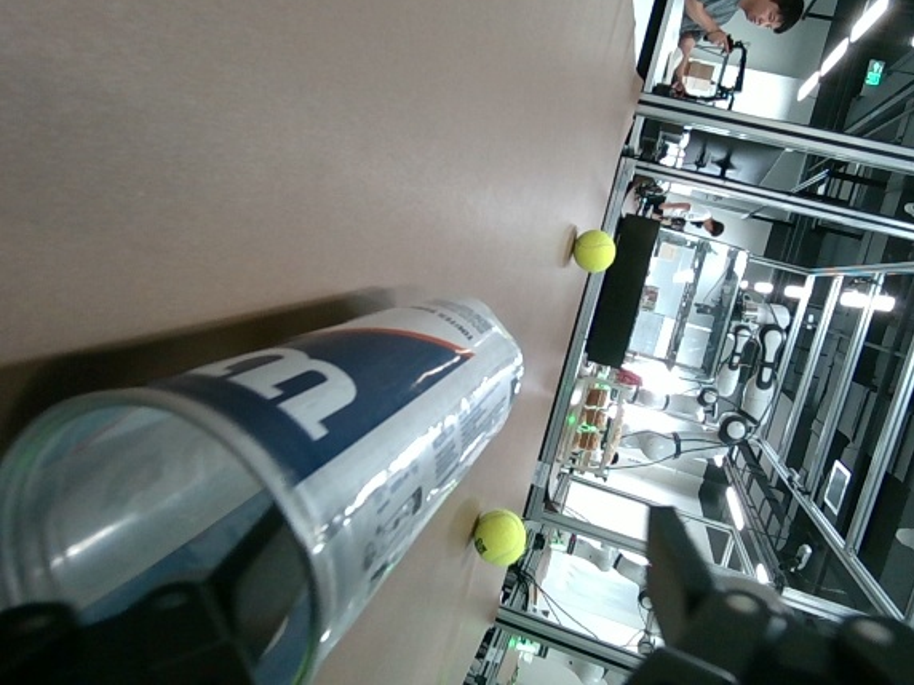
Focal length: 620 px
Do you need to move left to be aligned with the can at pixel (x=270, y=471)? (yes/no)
yes

